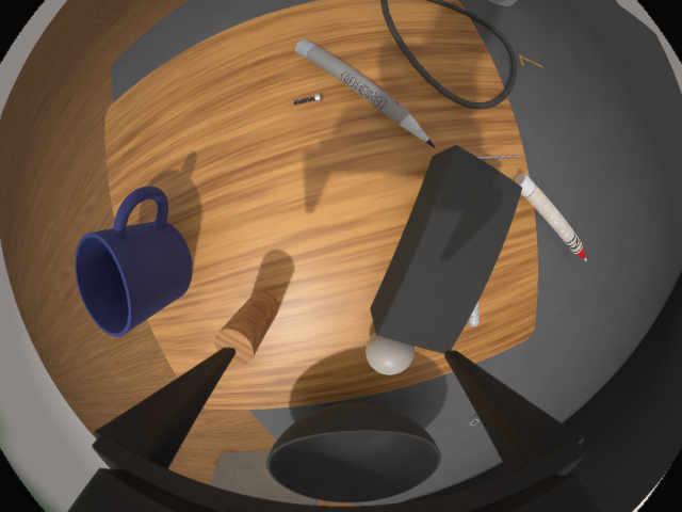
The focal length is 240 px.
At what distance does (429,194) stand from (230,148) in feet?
0.513

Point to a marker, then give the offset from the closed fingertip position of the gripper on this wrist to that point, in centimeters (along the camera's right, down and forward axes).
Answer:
(361, 86), offset (1.6, -16.6, 5.4)

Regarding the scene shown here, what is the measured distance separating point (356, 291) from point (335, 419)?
0.348ft

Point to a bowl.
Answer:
(353, 454)

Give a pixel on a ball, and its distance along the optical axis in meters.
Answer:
(388, 354), 0.165 meters

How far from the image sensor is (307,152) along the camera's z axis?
0.172 m

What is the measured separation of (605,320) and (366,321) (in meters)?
0.403

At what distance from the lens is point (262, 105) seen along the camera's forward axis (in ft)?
0.534

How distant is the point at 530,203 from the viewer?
0.562 feet

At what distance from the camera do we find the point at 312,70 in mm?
156

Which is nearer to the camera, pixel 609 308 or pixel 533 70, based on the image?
pixel 533 70

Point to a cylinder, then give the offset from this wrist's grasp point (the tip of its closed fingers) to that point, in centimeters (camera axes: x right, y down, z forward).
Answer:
(248, 326), offset (-5.7, 0.2, 4.6)

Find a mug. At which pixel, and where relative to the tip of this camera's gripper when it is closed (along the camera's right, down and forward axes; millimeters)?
(140, 262), offset (-136, -38, 32)

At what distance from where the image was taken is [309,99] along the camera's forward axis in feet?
0.518

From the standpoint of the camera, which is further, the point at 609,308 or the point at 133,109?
the point at 609,308

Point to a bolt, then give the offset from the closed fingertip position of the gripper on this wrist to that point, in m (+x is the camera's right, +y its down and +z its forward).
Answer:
(314, 97), offset (-0.019, -0.162, 0.063)

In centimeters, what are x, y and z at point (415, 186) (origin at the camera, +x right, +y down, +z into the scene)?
(5.7, -5.4, 17.6)

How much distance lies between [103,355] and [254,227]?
1.940m

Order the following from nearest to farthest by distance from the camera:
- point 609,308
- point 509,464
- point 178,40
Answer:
point 509,464 < point 178,40 < point 609,308

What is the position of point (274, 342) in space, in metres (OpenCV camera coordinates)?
(-0.060, 0.079, 0.205)

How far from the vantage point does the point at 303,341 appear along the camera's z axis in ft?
0.671

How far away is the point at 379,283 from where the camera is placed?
0.632 feet

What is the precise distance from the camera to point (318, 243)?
186 millimetres
